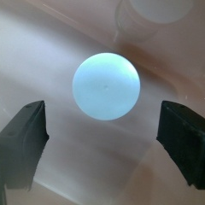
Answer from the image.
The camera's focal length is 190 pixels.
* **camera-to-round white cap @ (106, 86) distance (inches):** 4.3
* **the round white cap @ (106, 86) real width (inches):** 1.6
